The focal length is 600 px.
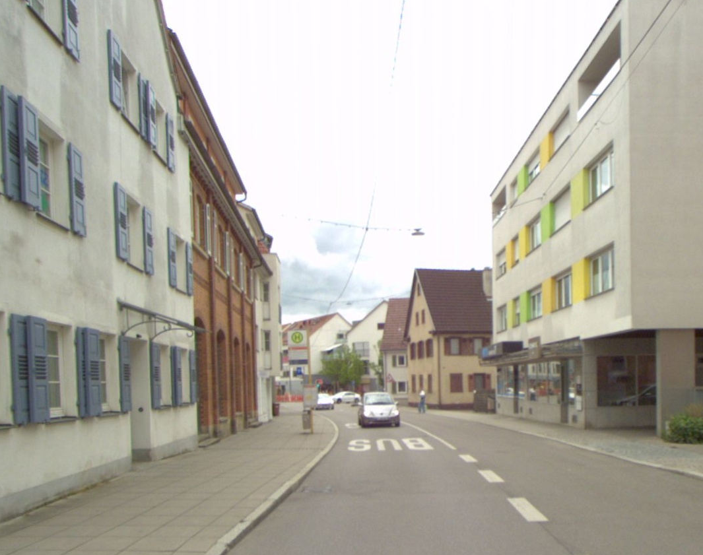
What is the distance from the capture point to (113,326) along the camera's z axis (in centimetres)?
1078

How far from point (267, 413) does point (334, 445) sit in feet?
56.8

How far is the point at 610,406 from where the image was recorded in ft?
65.8

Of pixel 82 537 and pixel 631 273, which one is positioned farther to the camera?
pixel 631 273

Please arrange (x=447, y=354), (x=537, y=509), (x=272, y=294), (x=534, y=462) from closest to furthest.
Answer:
(x=537, y=509) → (x=534, y=462) → (x=272, y=294) → (x=447, y=354)

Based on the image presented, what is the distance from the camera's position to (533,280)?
88.7ft

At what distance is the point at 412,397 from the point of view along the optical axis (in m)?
50.7

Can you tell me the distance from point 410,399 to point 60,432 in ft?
164

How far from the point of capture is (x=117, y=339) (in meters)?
10.8

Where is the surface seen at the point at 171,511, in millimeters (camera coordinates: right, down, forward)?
(-2438, 3174, 7945)

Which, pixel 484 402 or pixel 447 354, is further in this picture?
pixel 447 354

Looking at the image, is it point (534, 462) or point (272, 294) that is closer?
point (534, 462)

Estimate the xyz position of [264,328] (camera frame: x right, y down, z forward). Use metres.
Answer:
(-4.65, 2.89, 33.59)

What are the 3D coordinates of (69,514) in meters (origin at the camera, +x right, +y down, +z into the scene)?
(-3.73, 3.15, 7.87)

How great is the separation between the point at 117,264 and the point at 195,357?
7254 millimetres

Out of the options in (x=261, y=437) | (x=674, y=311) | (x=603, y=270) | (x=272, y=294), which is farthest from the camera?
(x=272, y=294)

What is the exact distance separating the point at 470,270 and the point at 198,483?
41613 millimetres

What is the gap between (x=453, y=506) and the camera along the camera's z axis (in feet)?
25.9

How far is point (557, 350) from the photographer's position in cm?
2200

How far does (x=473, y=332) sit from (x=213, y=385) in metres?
29.1

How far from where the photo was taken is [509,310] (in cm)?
3130

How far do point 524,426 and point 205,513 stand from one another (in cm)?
1759

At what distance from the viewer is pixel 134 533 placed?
6.73 metres
